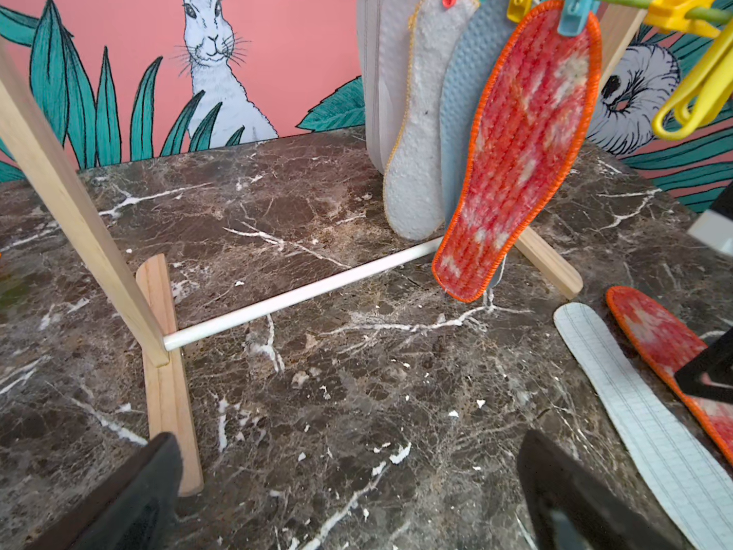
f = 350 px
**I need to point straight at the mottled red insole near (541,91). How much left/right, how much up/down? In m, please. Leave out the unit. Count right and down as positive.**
(0.126, -0.074)

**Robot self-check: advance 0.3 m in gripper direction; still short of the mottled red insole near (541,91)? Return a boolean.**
false

